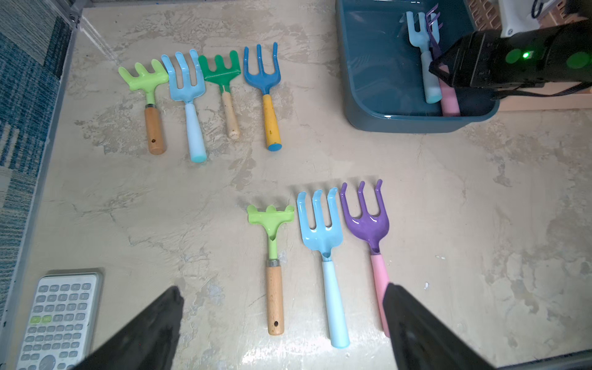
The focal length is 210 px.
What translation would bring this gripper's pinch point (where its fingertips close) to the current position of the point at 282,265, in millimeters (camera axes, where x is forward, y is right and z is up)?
(222, -9, -73)

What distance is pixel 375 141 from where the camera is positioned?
0.386 meters

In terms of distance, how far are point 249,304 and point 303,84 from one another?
37.9 centimetres

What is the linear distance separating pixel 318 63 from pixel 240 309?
446 mm

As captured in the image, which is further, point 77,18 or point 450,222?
point 77,18

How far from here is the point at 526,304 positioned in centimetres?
32.0

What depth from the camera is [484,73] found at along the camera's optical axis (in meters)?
0.282

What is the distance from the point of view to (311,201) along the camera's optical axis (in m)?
0.347

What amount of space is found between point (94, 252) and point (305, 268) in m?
0.320

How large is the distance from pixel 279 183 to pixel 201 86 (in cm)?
22.7

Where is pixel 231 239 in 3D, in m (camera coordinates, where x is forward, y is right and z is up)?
(0.325, -0.089, -0.088)

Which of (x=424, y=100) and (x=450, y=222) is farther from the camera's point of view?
(x=424, y=100)

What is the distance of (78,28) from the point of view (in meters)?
0.425

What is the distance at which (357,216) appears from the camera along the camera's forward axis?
344mm

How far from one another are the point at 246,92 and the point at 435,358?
0.422 m

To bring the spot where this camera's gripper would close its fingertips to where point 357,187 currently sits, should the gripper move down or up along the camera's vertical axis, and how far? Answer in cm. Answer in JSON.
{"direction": "up", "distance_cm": 3.8}

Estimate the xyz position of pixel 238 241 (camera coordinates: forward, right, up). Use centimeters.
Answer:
(32.5, -7.8, -9.0)

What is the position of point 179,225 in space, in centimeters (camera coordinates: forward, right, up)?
(32.8, -17.2, -6.7)

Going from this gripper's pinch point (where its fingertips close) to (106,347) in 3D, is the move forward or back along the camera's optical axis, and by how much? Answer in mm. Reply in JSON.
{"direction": "back", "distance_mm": 33}

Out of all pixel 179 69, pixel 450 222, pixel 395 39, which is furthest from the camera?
pixel 395 39

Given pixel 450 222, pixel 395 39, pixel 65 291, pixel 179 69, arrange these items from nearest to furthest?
pixel 65 291
pixel 450 222
pixel 179 69
pixel 395 39

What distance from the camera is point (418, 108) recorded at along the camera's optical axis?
40.5cm

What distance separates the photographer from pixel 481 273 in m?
0.329

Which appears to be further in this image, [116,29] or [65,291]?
[116,29]

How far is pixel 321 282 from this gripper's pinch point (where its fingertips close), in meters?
0.243

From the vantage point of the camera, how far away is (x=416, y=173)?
1.218 ft

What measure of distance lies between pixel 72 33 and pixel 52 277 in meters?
0.444
